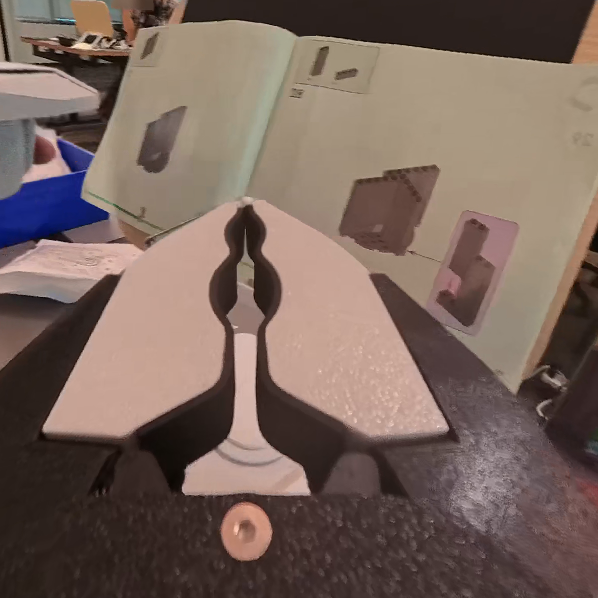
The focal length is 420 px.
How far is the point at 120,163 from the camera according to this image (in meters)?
0.354

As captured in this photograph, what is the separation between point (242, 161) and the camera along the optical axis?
0.295 meters

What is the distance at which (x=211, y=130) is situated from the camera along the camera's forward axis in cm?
29.9

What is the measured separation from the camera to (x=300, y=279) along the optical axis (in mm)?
96

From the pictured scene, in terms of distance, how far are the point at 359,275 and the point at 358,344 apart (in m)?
0.021

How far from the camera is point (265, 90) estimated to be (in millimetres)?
286

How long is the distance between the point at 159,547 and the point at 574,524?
52 mm

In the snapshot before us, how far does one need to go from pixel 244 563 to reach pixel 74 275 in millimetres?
494

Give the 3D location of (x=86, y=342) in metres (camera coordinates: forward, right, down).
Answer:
(0.077, -0.040, 0.007)

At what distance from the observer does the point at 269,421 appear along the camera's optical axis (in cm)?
7.9

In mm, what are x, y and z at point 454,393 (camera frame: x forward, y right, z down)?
(77, 25, 14)

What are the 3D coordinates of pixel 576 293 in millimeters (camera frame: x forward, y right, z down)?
(2112, 1226, -58)

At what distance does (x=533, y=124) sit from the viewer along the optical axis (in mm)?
234

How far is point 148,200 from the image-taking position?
330 millimetres

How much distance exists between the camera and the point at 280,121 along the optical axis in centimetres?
28.9
